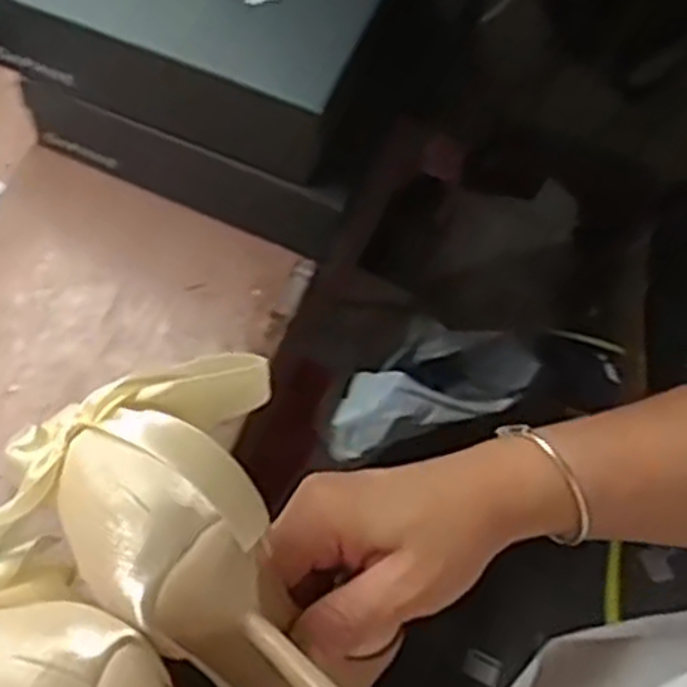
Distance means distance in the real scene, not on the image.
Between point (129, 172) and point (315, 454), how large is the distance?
12.22 inches

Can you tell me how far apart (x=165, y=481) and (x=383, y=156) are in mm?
518

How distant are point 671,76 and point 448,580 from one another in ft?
2.579

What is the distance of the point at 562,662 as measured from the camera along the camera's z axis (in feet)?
1.581

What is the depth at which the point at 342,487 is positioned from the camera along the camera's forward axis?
1.235ft

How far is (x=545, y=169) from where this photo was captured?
1187mm

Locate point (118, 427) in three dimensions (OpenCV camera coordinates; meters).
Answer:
(-0.080, 0.030, 0.306)

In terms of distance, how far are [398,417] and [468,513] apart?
44.5cm

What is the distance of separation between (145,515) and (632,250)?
918 mm

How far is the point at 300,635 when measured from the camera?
0.354 metres

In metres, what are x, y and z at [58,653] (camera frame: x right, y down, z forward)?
(-0.086, 0.092, 0.265)

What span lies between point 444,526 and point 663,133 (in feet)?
2.766

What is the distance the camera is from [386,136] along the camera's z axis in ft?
2.440

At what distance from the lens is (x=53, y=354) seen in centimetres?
68.1

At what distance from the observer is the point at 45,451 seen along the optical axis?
0.307 m

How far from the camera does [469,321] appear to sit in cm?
111.9

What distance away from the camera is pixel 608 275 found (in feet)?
3.626

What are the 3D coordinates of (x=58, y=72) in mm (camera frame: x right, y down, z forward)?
(-226, -215, 648)
